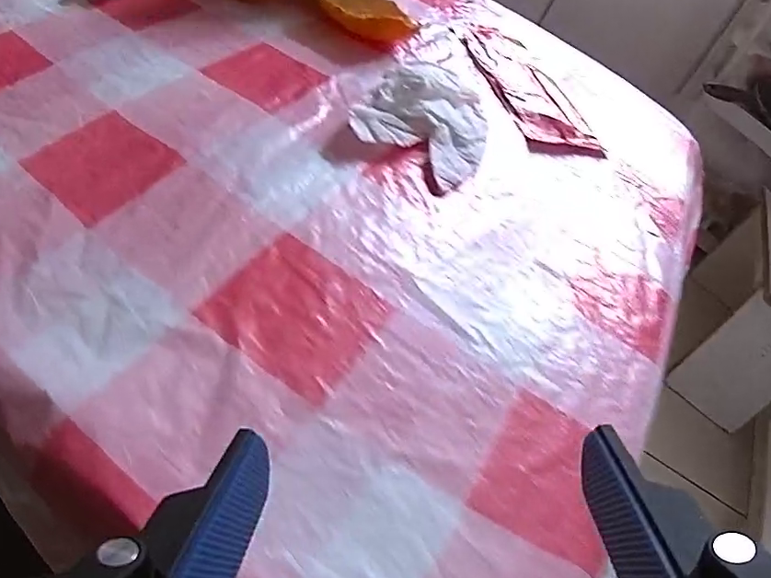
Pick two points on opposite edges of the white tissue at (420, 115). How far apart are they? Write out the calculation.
True span ~ 7.2 cm
Opposite edges: (377, 85), (482, 157)
Span in the image = sqrt((482 - 377)**2 + (157 - 85)**2) = 127 px
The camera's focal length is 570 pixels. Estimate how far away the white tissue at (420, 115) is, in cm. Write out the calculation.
Distance from the camera = focal length * true span / span in the image = 570 * 7.2 / 127 = 32.3 cm
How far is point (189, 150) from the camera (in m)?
0.234
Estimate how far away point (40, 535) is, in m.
0.152
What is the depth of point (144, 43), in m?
0.270
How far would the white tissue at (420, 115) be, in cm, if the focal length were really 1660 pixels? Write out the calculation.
Distance from the camera = focal length * true span / span in the image = 1660 * 7.2 / 127 = 94.1 cm
